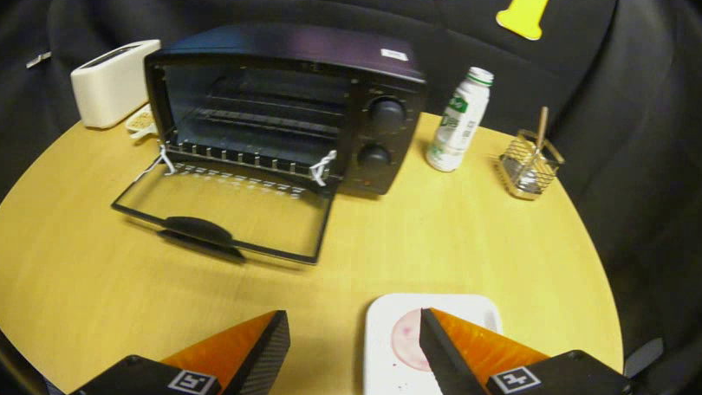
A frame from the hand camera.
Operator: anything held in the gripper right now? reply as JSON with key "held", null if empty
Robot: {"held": null}
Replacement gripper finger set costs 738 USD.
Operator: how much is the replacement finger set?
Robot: The replacement gripper finger set costs 738 USD.
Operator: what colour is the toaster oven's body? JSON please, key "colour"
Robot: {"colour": "black"}
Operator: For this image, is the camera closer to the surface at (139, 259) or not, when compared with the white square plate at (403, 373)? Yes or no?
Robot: no
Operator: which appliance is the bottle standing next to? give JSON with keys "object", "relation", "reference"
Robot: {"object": "bottle", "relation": "next to", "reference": "toaster oven"}
